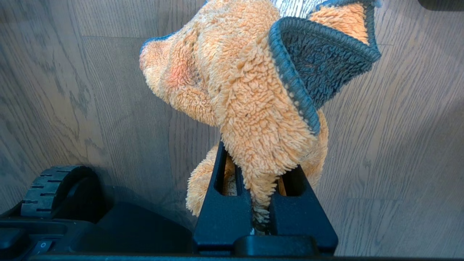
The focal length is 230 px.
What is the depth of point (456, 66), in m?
0.353
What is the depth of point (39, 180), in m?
0.393
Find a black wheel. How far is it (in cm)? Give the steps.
Position in the image: (47, 193)
Opposite edges: (40, 174), (63, 200)
Apparent size = √((63 - 40)² + (200 - 174)²) = 35 px
True size ≈ 6.2 cm
Distance = focal length · true size / apparent size = 230 · 6.2 / 35 = 40.7 cm
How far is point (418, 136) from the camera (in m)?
0.404
